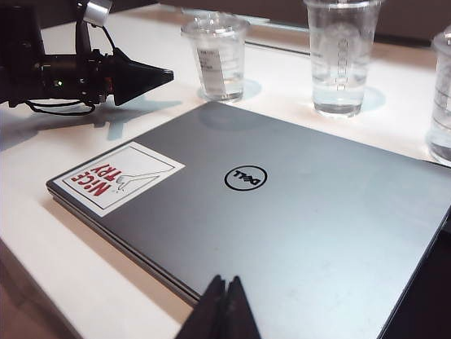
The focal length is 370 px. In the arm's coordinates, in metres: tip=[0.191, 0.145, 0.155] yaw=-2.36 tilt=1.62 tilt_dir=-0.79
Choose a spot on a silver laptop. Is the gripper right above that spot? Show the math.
Silver laptop: pixel (325, 222)
Where the gripper would land: below the image
Gap right in the image ≈ 0.052 m
Gap up in the image ≈ 0.159 m
Image right, in the arm's axes = (cos(yaw), sin(yaw)) = (cos(-2.36), sin(-2.36)) = (-0.710, -0.704)
Image up, in the arm's axes = (-sin(yaw), cos(yaw)) = (0.704, -0.710)
Move = gap right × image right + gap up × image up = 0.052 × (-0.710, -0.704) + 0.159 × (0.704, -0.710) = (0.075, -0.149) m
Target = tip + move = (0.191, 0.145) + (0.075, -0.149) = (0.266, -0.004) m
Length of the move = √(0.075² + (-0.149)²) = 0.167 m
Lined up (within 0.02 m)? 0.167 ≥ 0.02, so no
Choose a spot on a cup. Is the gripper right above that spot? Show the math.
Cup: pixel (343, 14)
Where the gripper would land: below the image
Gap right in the image ≈ 0.088 m
Gap up in the image ≈ 0.364 m
Image right, in the arm's axes = (cos(yaw), sin(yaw)) = (cos(-2.36), sin(-2.36)) = (-0.710, -0.704)
Image up, in the arm's axes = (-sin(yaw), cos(yaw)) = (0.704, -0.710)
Move = gap right × image right + gap up × image up = 0.088 × (-0.710, -0.704) + 0.364 × (0.704, -0.710) = (0.194, -0.320) m
Target = tip + move = (0.191, 0.145) + (0.194, -0.320) = (0.385, -0.175) m
Length of the move = √(0.194² + (-0.320)²) = 0.374 m
Lined up (within 0.02 m)? 0.374 ≥ 0.02, so no
